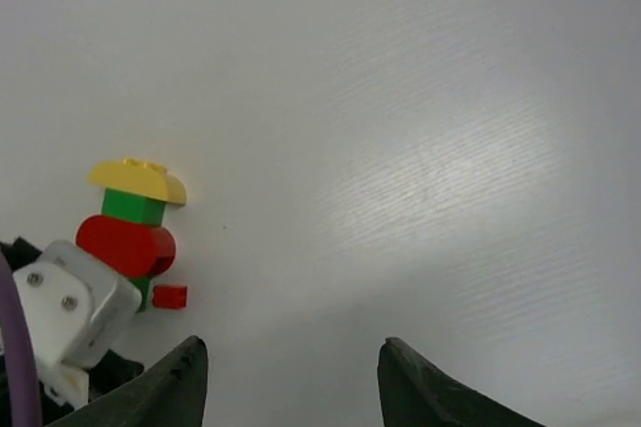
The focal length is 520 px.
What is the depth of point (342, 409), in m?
0.356
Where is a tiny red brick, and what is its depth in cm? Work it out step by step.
Location: (167, 296)
Edges: (153, 295), (186, 298)
Size in pixels = √((186 - 153)² + (298 - 295)²) = 33 px
Physical size ≈ 2.3 cm
Depth = focal length × physical size / size in pixels = 520 × 2.3 / 33 = 36.2 cm
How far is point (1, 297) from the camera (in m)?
0.194
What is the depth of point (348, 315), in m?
0.352
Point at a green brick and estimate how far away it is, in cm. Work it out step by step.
Location: (132, 208)
Edges: (103, 201), (162, 215)
Size in pixels = √((162 - 103)² + (215 - 201)²) = 61 px
Physical size ≈ 4.0 cm
Depth = focal length × physical size / size in pixels = 520 × 4.0 / 61 = 34.1 cm
